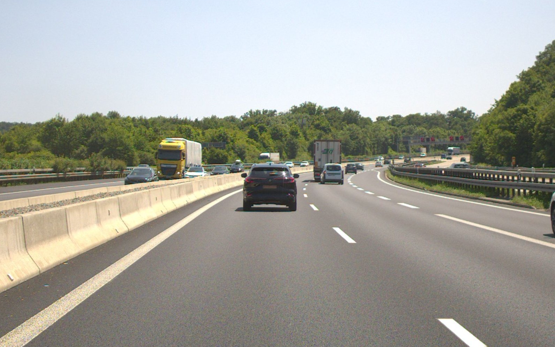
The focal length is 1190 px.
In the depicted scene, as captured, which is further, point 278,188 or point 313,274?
point 278,188

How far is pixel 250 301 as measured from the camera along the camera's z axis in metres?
13.5

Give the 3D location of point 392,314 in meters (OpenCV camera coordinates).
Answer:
(1.21, 1.47, 12.55)

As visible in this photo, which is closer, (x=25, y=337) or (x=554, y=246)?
(x=25, y=337)

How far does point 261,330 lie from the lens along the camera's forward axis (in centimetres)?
1117

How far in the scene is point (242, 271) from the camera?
1724 centimetres

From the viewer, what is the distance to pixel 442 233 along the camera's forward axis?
27493mm

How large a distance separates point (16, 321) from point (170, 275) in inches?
196

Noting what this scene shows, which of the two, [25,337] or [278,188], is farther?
[278,188]

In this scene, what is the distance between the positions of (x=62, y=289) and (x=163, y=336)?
413 cm

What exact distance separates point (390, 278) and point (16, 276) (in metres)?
5.10

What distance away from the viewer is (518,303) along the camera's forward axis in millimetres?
13393

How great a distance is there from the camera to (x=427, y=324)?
11740 mm

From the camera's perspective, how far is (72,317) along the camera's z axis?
470 inches

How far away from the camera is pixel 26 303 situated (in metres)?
13.0

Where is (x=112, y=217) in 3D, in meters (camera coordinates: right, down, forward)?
(-3.31, 0.88, 24.03)

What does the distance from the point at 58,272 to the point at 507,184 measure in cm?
4459

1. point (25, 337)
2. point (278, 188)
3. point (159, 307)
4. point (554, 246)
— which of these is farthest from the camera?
point (278, 188)

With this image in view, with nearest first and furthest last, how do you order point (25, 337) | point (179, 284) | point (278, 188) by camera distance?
point (25, 337)
point (179, 284)
point (278, 188)

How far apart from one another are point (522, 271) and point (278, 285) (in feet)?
15.0

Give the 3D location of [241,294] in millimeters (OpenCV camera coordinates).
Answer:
(-436, 1434, 14258)

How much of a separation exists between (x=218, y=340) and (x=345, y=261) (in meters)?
8.90

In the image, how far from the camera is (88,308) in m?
12.8
